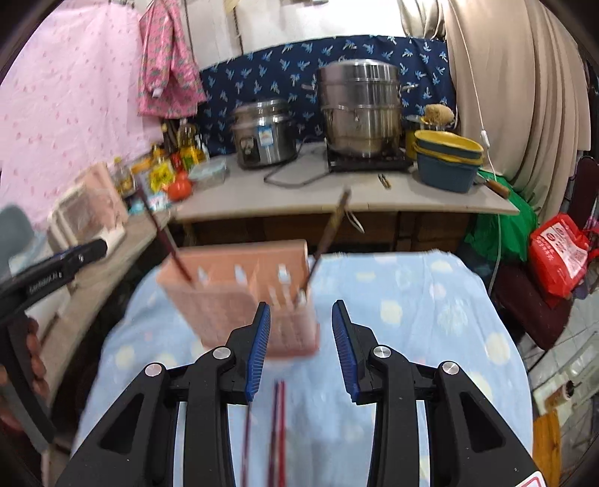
Q: Which of the spot at (361, 193) and the spot at (373, 307) is the camera farther from?
A: I think the spot at (361, 193).
Q: I want the one farther from the camera, the spot at (153, 208) or the spot at (216, 311).
A: That's the spot at (153, 208).
Q: Looking at this photo, what's the depth of the spot at (377, 278)?
A: Maybe 36.8 centimeters.
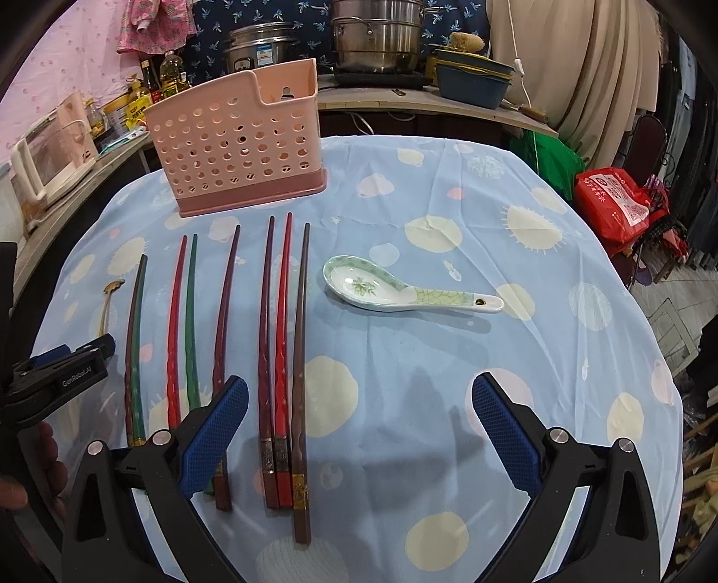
Q: Which of the spot at (264, 467) and the spot at (536, 157) is the camera farther from?
A: I think the spot at (536, 157).
Q: I want the one farther from the camera, the spot at (417, 427) or the spot at (391, 283).
A: That's the spot at (391, 283).
Q: Looking at this photo, what's the depth of the spot at (421, 280)?
A: Maybe 19.7 centimeters.
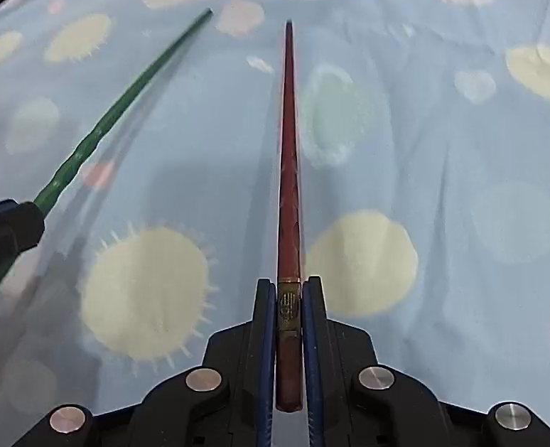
Q: Which of the spot at (510, 64) and the spot at (335, 329) is the camera farther from?
A: I think the spot at (510, 64).
Q: I want the one farther from the camera, the spot at (222, 54) or the spot at (200, 224).
A: That's the spot at (222, 54).
Q: Looking at this photo, what's the depth of the spot at (263, 243)?
A: Maybe 18.8 centimeters.
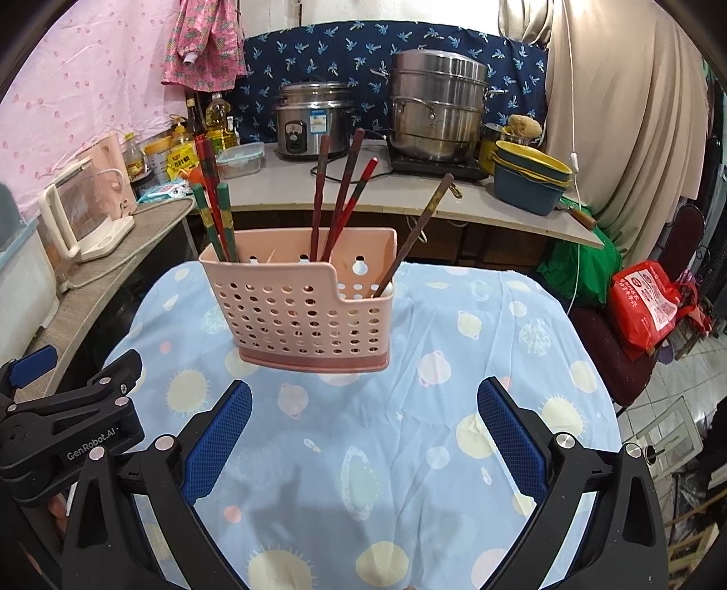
Q: Which of the spot at (153, 202) and the spot at (602, 314) is the camera farther from?
A: I think the spot at (602, 314).
Q: I want the one farther from the camera, the spot at (552, 275) or the spot at (245, 533).
A: That's the spot at (552, 275).
Q: Looking at this photo, what's the depth of the spot at (538, 435)?
A: Maybe 6.9 centimeters.
